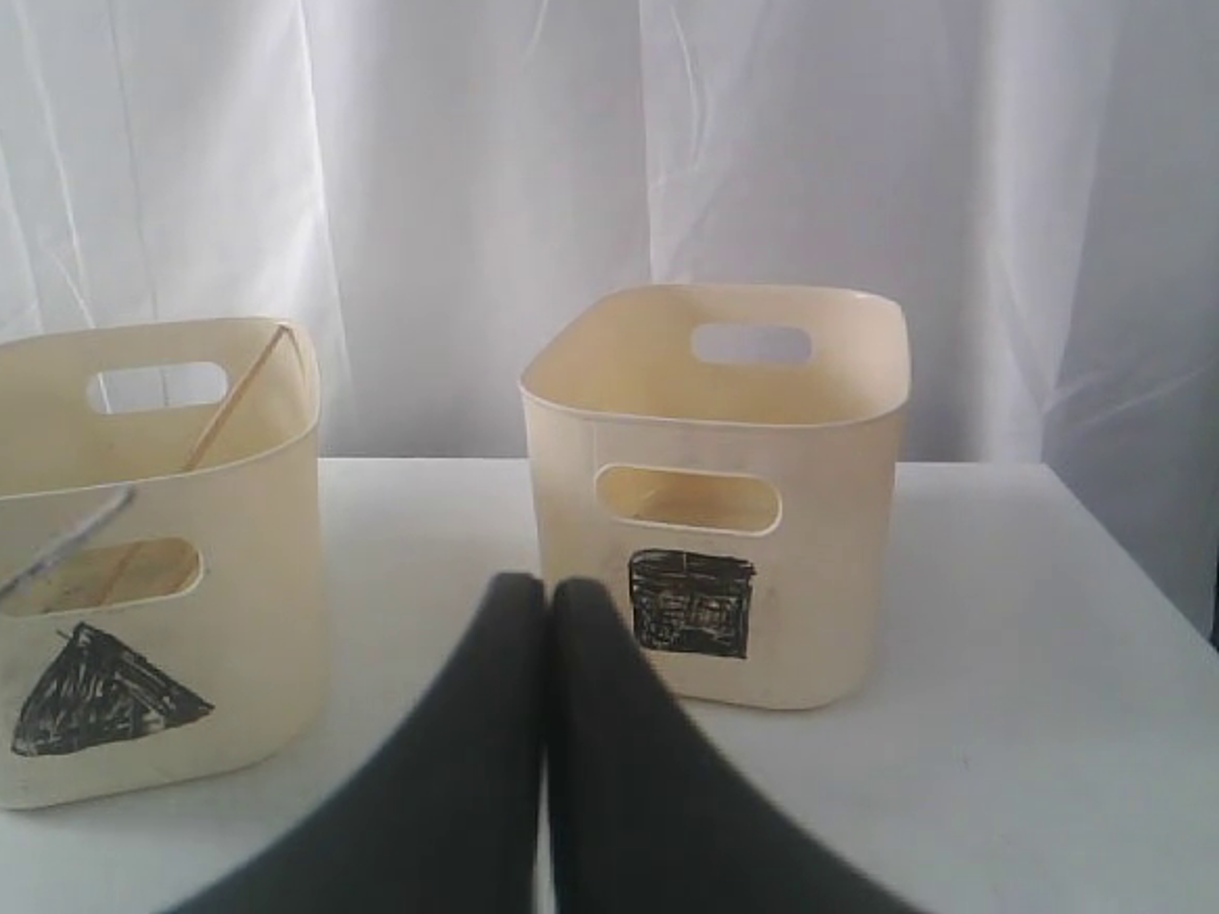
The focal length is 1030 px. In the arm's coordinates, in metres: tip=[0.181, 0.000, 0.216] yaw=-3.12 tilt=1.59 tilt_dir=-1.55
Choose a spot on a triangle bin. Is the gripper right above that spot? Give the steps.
Triangle bin: pixel (99, 544)
Spot straight below the gripper: below the image
Gap right in the image: about -0.174 m
Gap up in the image: about 0.243 m
Image right, in the arm's axes = (cos(yaw), sin(yaw)) = (cos(-3.12), sin(-3.12)) = (-1.000, -0.022)
Image up, in the arm's axes = (-sin(yaw), cos(yaw)) = (0.022, -1.000)
Move = gap right * image right + gap up * image up = -0.174 * (-1.000, -0.022) + 0.243 * (0.022, -1.000) = (0.179, -0.239) m
New position = tip + move = (0.181, 0.000) + (0.179, -0.239) = (0.360, -0.239) m
Distance to move = sqrt(0.179^2 + (-0.239)^2) = 0.299 m
Lined up (within 0.02 m)? 0.299 >= 0.02, so no
